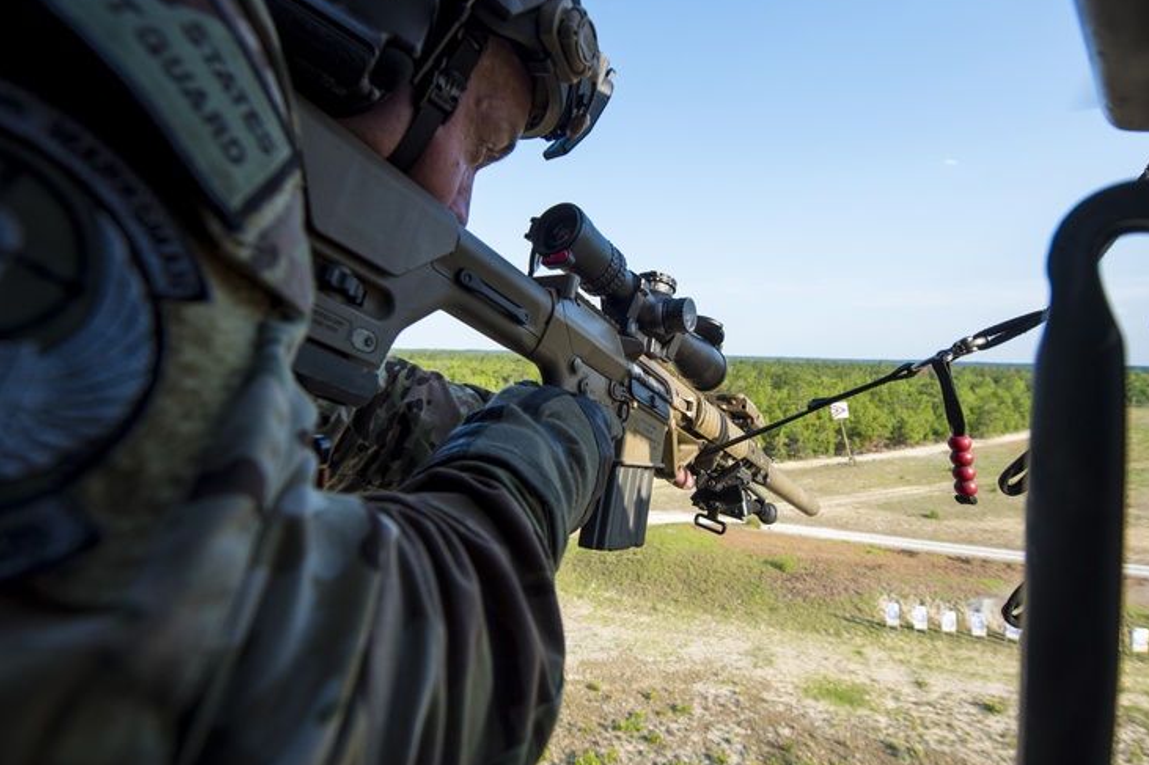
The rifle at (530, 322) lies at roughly 25 in from the camera.
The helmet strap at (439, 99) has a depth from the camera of 20 in.
